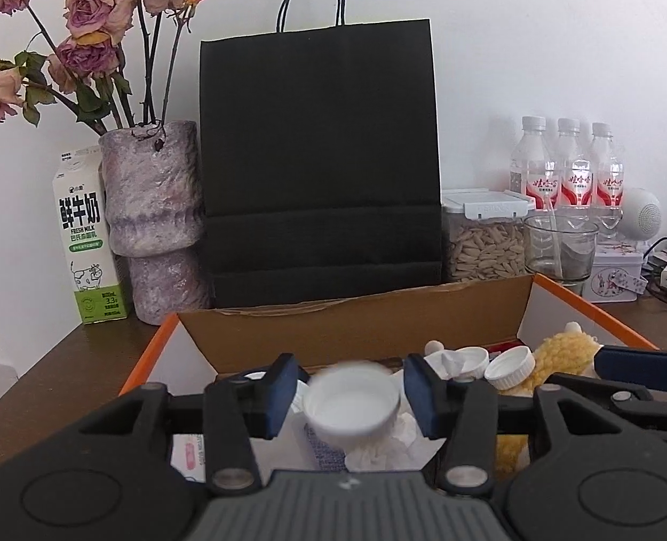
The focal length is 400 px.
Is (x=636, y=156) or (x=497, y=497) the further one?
(x=636, y=156)

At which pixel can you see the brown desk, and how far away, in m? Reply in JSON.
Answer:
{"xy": [35, 387], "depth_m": 0.324}

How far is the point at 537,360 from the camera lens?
0.200m

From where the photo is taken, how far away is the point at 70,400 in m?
0.309

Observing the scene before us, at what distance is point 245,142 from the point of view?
0.401 m

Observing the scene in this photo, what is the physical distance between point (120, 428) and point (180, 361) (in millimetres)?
218

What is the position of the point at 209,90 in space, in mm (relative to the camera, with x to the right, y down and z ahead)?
(-135, -193, 384)

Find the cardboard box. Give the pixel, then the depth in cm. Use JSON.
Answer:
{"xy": [355, 329], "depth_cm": 33.6}

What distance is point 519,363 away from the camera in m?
0.198

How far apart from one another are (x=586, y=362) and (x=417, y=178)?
10.68 inches

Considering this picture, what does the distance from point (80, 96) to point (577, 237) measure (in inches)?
22.70

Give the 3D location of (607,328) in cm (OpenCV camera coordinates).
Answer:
(19.9, 4.3, 23.9)

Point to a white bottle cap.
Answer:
[352, 406]

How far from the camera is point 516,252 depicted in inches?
16.81

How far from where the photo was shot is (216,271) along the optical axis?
17.31 inches

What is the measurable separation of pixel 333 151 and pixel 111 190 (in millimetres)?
260

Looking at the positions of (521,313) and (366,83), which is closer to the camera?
(521,313)

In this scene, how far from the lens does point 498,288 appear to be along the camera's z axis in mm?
339

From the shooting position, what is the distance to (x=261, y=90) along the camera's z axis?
15.20 inches

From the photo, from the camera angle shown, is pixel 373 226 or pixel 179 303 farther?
pixel 179 303
